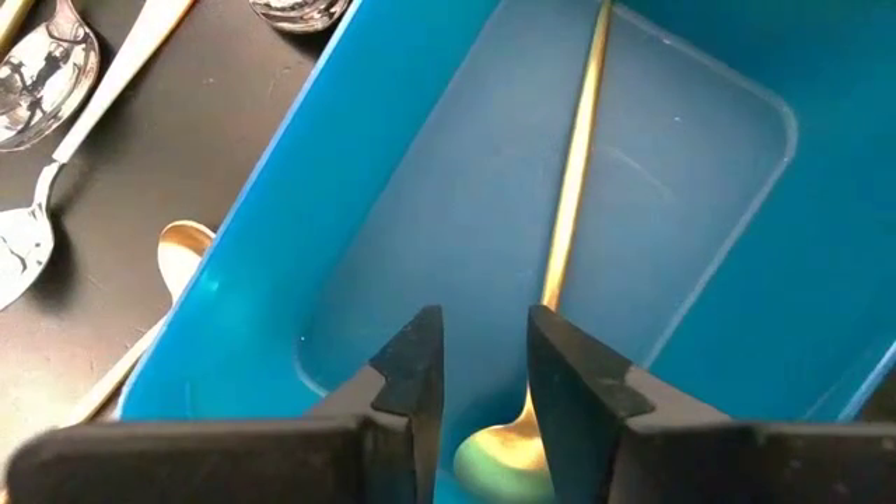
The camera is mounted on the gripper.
**vertical gripper-frame offset to the slim gold spoon @ (560, 238), in meters?**
0.006 meters up

**Please estimate how far the slim gold spoon @ (560, 238) lies ahead of the gripper tips along its pointing axis. (Unit: meters)**
approximately 0.047 meters

**Is the slim gold spoon @ (560, 238) to your left, gripper-wise? (Y/N)**
N

